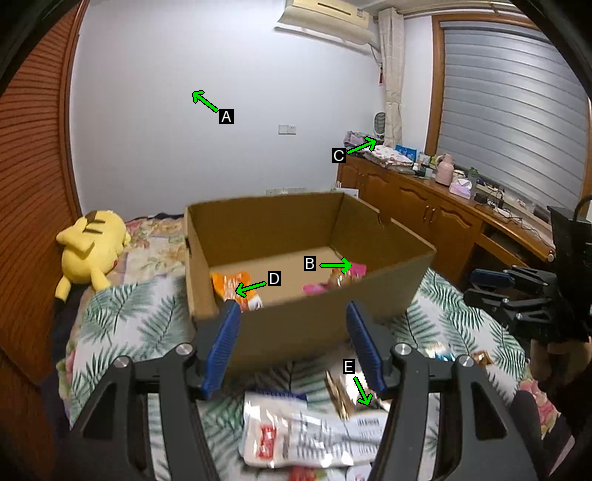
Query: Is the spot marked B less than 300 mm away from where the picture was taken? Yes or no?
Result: no
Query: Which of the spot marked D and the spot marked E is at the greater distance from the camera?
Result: the spot marked D
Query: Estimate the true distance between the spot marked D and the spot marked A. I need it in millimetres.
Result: approximately 1786 mm
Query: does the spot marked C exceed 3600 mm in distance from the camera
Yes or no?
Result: no
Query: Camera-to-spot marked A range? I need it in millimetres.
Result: approximately 1371 mm
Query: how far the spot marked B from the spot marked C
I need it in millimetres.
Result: approximately 1972 mm
